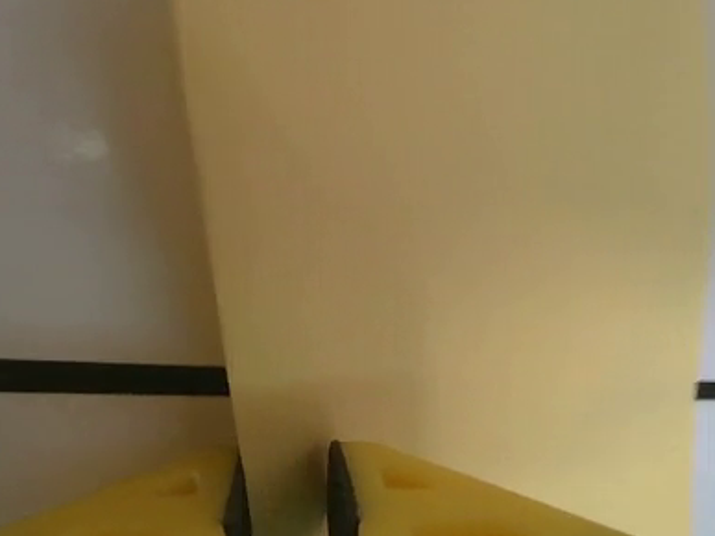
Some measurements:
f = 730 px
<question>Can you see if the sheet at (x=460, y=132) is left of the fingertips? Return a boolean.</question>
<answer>false</answer>
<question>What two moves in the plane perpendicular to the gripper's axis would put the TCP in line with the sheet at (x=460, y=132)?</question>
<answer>right by 25 millimetres, up by 36 millimetres</answer>
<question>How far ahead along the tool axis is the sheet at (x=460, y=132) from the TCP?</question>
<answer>32 millimetres</answer>
